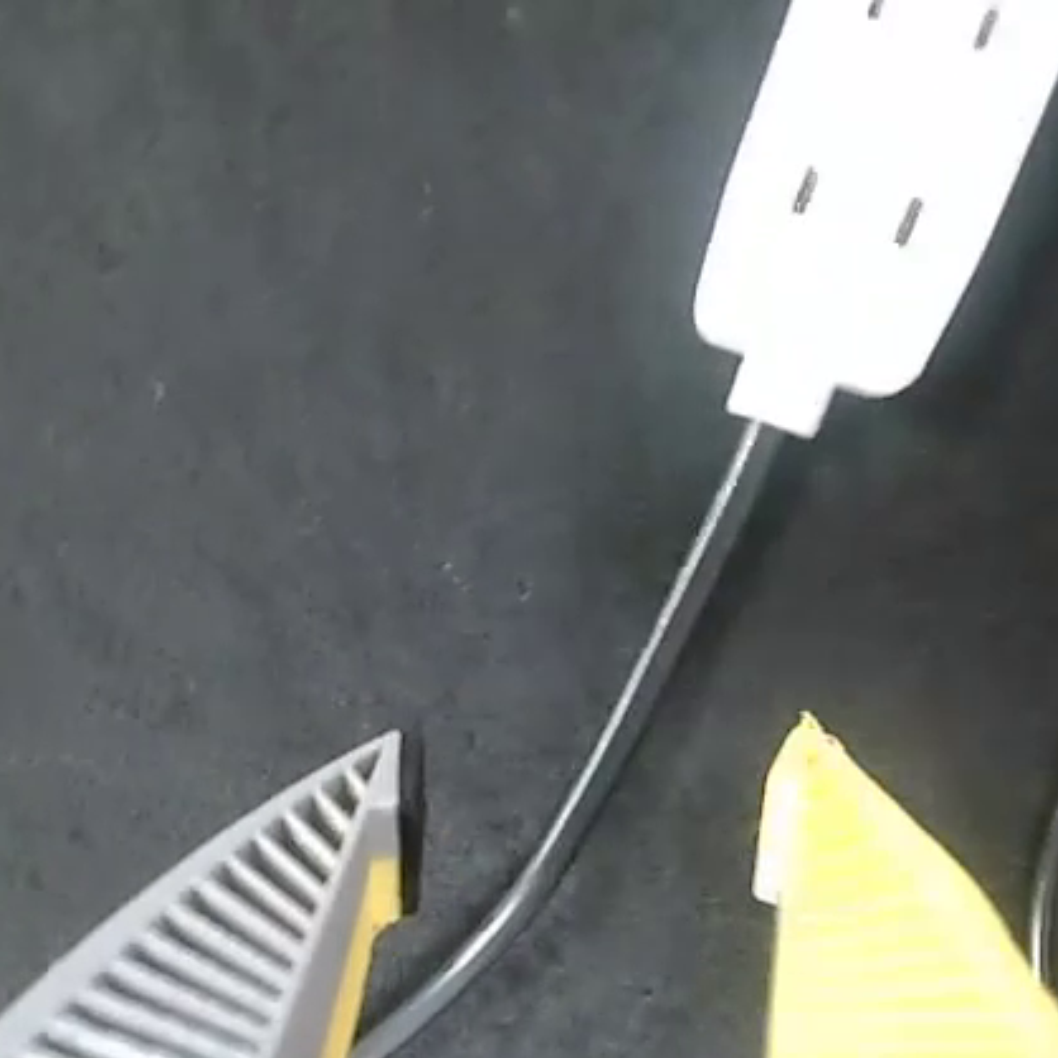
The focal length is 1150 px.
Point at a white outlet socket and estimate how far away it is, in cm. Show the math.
Position in the image: (889, 191)
Endpoints: (740, 145), (990, 236)
Size in the image = √((990 − 740)² + (236 − 145)²) = 266 px
Actual size ≈ 2.9 cm
Depth = focal length × actual size / size in the image = 1150 × 2.9 / 266 = 12.5 cm
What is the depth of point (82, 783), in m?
0.181
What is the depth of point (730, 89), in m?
0.152
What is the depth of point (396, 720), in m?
0.169
